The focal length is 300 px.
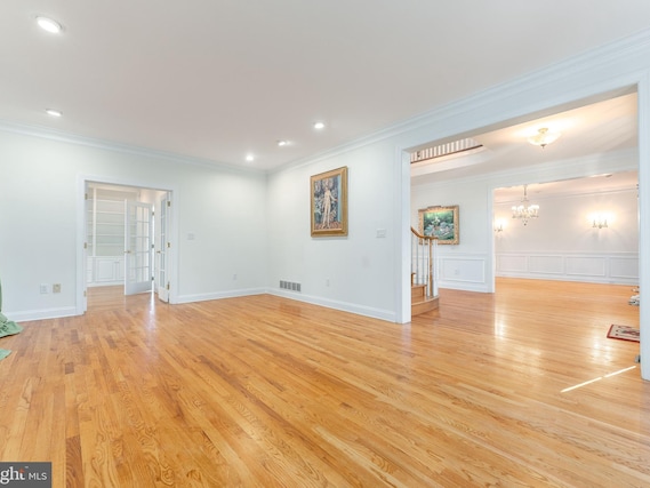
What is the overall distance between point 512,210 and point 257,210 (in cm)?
795

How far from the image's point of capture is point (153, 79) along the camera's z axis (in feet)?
10.0

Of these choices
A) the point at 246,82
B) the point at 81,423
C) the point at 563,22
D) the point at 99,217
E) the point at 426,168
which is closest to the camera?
the point at 81,423

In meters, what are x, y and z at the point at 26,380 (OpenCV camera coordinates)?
(-2.31, 1.06, 2.46)

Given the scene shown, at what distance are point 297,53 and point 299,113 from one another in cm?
119

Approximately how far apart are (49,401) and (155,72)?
2.81 m

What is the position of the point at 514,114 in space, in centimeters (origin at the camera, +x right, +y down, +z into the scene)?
(190, -129, 295)

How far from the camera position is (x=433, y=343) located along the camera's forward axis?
3201mm

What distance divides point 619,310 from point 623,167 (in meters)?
2.52

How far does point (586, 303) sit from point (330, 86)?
580cm

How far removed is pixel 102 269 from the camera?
840 centimetres

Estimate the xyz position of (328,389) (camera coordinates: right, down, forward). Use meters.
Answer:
(0.03, 1.05, 2.20)

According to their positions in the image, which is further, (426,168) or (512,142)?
(426,168)

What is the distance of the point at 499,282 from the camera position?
335 inches

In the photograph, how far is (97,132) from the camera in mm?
4526

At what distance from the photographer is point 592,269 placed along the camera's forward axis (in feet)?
26.6

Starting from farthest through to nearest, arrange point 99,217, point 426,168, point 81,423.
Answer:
point 99,217 > point 426,168 > point 81,423

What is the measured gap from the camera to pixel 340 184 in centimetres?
495

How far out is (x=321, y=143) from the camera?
4898 mm

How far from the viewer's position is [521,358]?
2726 millimetres

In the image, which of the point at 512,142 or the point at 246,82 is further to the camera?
the point at 512,142

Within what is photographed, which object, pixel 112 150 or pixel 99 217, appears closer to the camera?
pixel 112 150

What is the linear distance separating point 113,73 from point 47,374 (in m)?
2.71
